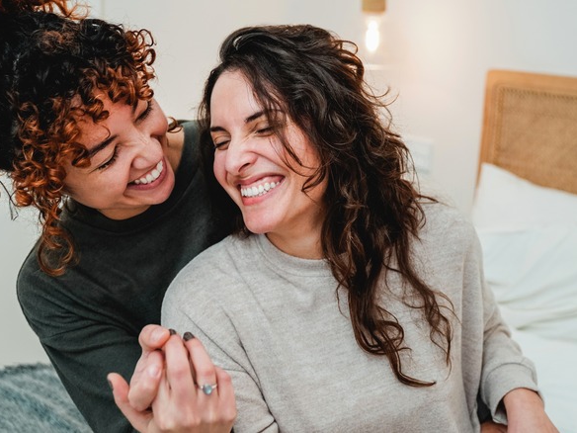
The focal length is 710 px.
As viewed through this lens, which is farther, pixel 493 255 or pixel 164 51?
pixel 164 51

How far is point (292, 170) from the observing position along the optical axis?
1.17m

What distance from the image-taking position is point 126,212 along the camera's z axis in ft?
4.58

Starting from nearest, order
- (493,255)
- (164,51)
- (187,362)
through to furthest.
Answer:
(187,362), (493,255), (164,51)

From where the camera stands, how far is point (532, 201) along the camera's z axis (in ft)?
7.45

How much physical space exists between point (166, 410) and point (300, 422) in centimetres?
36

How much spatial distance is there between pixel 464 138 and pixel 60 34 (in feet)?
5.88

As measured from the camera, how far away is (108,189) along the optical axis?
123 cm

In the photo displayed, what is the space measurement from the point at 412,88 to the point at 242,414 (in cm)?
188

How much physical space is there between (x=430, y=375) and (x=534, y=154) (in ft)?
4.50

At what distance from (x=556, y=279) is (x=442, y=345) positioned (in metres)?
0.81

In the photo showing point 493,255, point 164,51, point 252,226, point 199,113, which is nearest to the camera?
point 252,226

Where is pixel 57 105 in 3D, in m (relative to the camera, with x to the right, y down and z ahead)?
(-0.37, -0.18, 1.14)

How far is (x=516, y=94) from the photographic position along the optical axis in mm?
2414

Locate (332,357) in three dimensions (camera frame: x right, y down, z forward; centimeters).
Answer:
(8, 24, 122)

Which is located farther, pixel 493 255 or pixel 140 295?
pixel 493 255

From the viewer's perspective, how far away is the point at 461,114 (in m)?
2.63

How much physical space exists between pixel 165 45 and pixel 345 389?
1.66m

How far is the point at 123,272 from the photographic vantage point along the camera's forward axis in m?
1.41

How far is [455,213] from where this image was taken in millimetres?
1369

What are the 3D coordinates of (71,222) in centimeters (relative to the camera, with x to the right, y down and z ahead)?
(-44, 1, 141)

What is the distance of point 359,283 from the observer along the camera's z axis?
4.12ft
